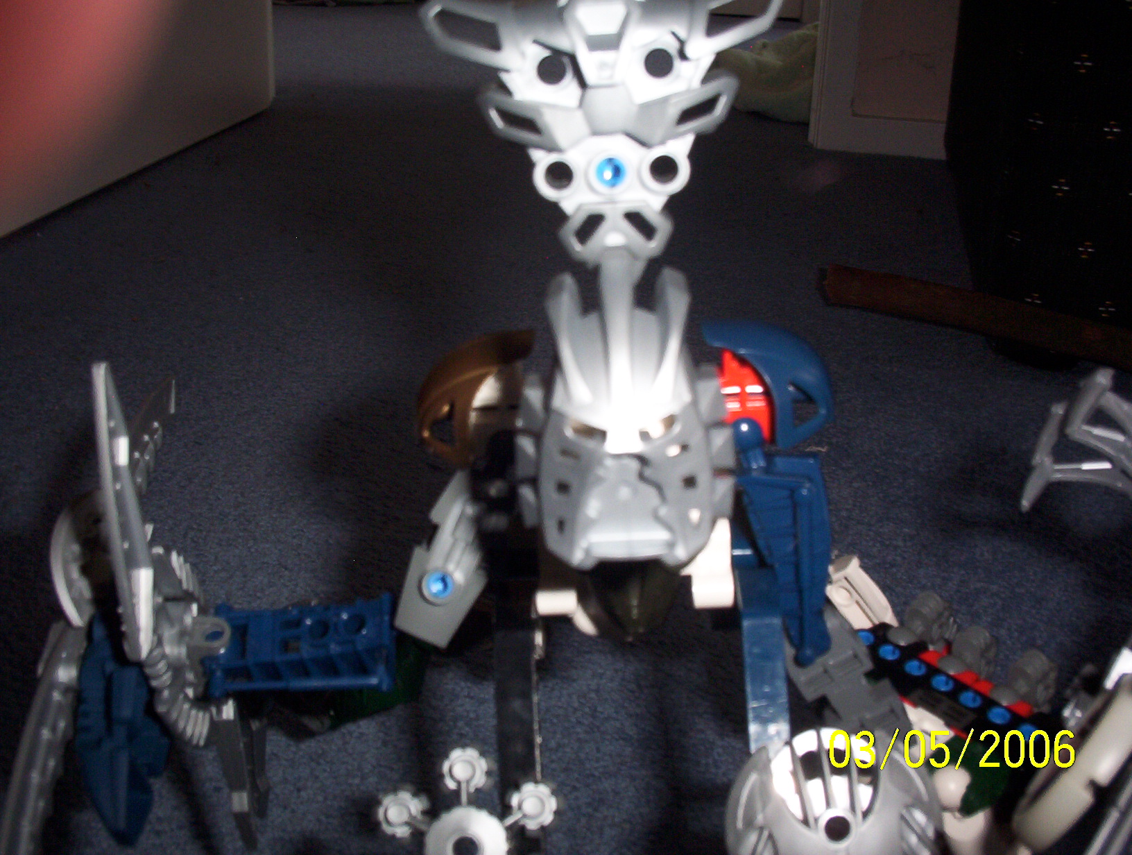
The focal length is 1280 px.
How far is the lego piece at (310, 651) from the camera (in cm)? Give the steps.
Opposite edges: (203, 662), (394, 654)
True span ≈ 4.2 cm
Span in the image = sqrt((394 - 203)^2 + (662 - 654)^2) = 191 px
Depth = focal length * true span / span in the image = 1280 * 4.2 / 191 = 28.1 cm
